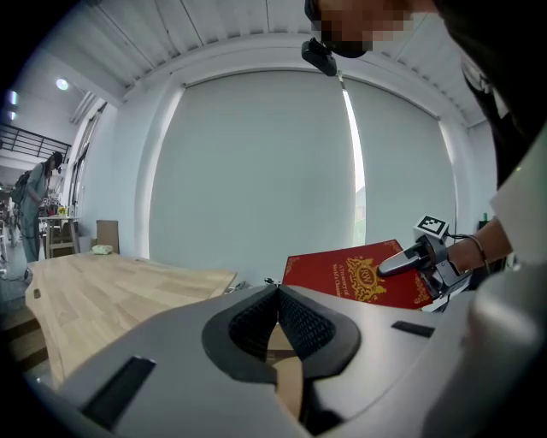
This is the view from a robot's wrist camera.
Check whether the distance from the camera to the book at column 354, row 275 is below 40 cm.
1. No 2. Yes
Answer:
2
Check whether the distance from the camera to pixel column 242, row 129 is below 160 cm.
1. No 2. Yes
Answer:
2
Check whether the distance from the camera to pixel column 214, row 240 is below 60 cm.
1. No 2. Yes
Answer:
1
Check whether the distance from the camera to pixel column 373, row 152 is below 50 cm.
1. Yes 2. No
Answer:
2
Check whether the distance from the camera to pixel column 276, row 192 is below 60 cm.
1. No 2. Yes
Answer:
1
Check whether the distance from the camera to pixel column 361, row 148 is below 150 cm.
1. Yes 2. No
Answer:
1
